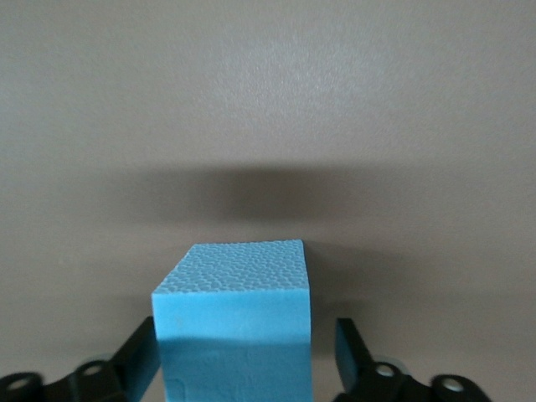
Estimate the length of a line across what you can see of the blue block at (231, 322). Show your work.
True size ≈ 5.6 cm
Edges: (154, 324), (310, 320)
Size in the image = √((310 - 154)² + (324 - 320)²) = 156 px
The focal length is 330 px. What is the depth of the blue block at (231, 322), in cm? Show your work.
Distance from the camera = focal length · true size / size in the image = 330 · 5.6 / 156 = 11.8 cm
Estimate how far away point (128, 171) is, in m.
0.158
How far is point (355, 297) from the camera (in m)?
0.169
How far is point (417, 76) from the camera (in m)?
0.142
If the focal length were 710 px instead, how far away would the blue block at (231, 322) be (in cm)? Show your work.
Distance from the camera = focal length · true size / size in the image = 710 · 5.6 / 156 = 25.5 cm
